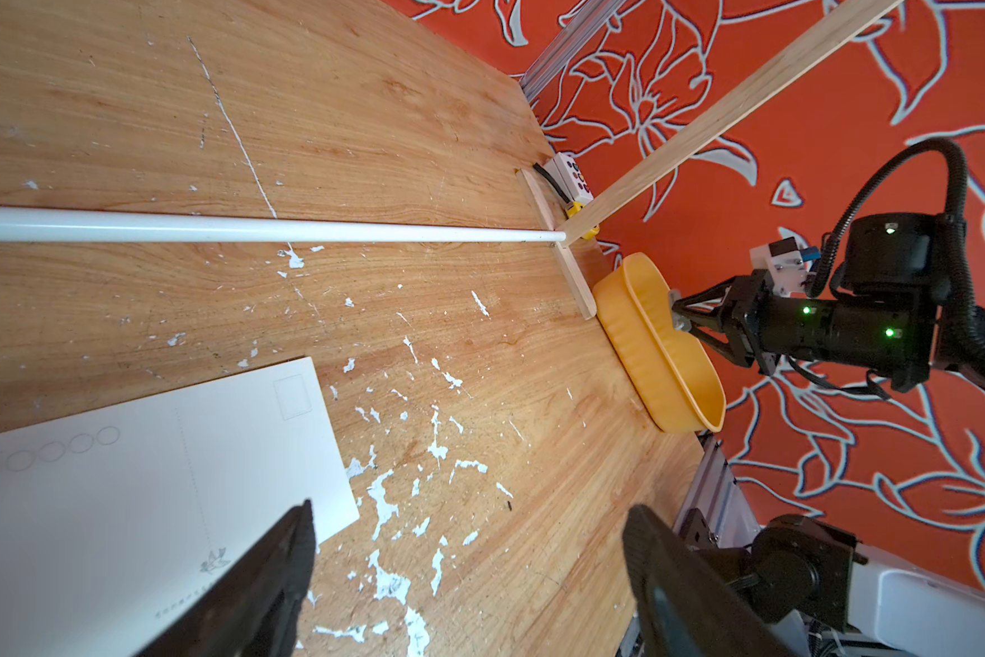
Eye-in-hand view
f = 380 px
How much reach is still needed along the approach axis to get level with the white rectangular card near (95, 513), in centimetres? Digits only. 3.7
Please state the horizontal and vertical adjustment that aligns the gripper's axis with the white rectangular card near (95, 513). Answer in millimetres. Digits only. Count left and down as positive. (150, 47)
